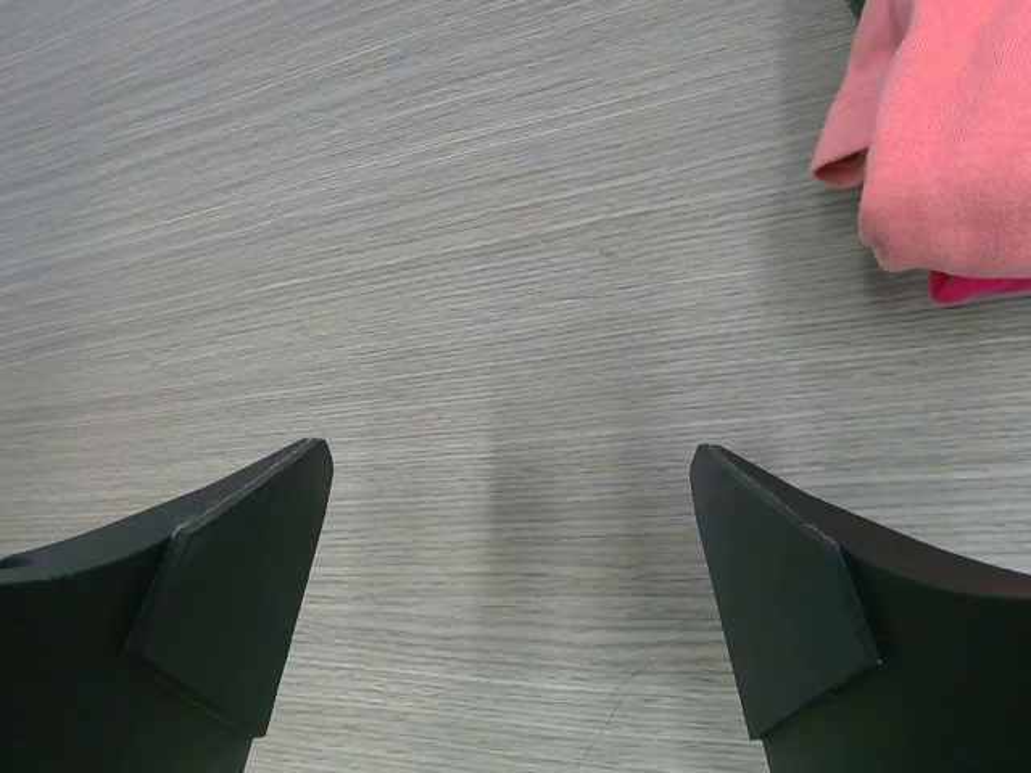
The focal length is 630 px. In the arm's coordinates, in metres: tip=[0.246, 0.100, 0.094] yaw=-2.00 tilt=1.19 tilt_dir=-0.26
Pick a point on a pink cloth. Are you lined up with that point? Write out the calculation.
Pink cloth: pixel (928, 119)
Going straight down, the gripper lands at: (596, 497)
Gap right in the picture ≈ 0.095 m
Gap up in the picture ≈ 0.063 m
Picture right, in the arm's axes = (cos(yaw), sin(yaw)) = (cos(-2.00), sin(-2.00)) = (-0.416, -0.909)
Picture up, in the arm's axes = (-sin(yaw), cos(yaw)) = (0.909, -0.416)
Move = gap right × picture right + gap up × picture up = 0.095 × (-0.416, -0.909) + 0.063 × (0.909, -0.416) = (0.018, -0.113) m
New position = tip + move = (0.246, 0.100) + (0.018, -0.113) = (0.264, -0.013) m
Length of the move = √(0.018² + (-0.113)²) = 0.114 m
Lined up (within 0.02 m)? 0.114 ≥ 0.02, so no
